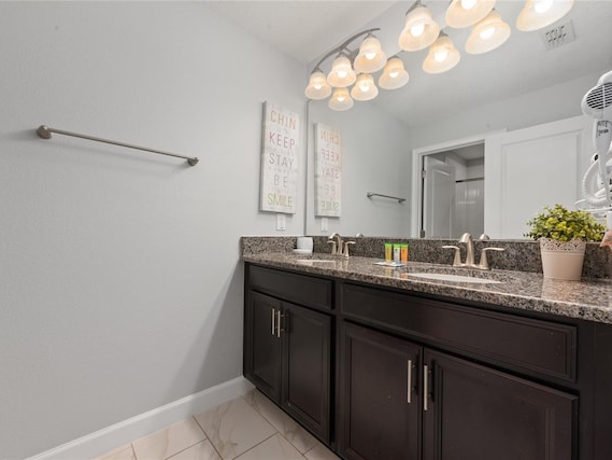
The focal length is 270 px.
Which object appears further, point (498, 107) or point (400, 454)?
point (498, 107)

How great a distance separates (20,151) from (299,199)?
57.5 inches

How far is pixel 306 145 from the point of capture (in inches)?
82.7

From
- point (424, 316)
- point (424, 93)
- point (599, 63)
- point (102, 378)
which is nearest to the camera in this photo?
point (424, 316)

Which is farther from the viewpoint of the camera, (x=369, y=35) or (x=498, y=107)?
(x=369, y=35)

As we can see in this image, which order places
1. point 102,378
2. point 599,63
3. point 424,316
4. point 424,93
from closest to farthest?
point 424,316
point 599,63
point 102,378
point 424,93

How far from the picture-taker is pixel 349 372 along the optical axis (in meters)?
1.10

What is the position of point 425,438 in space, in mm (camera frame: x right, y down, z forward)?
(373, 652, 862)

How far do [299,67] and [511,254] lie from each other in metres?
1.86

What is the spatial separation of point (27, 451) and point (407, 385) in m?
1.51

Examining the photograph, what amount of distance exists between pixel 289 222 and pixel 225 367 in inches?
40.6

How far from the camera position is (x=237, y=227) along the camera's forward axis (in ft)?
5.68

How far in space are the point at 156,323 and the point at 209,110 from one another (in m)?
1.22

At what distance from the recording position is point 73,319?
1.20 meters

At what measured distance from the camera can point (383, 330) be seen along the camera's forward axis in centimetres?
100

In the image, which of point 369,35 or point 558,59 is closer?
point 558,59

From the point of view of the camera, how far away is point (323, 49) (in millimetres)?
1966

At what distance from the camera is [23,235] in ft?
3.56

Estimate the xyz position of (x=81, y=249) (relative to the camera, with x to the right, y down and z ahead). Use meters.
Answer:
(-1.00, 0.09, 1.21)

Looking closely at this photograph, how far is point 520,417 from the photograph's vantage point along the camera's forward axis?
69 cm

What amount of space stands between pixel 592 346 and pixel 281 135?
70.8 inches

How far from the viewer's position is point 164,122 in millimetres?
1446

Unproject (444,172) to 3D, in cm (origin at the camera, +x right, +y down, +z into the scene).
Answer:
(74, -30, 147)
